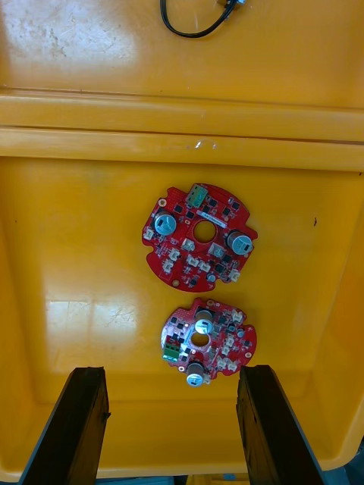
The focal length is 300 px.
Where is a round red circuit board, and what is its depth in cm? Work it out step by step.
Pixel: (176, 255)
Opposite edges: (173, 286), (223, 189)
Size in the image = √((223 - 173)² + (286 - 189)²) = 109 px
True size ≈ 9.1 cm
Distance from the camera = focal length × true size / size in the image = 300 × 9.1 / 109 = 25.0 cm
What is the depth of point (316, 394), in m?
0.317
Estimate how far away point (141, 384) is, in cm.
31.8
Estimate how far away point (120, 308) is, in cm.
27.8
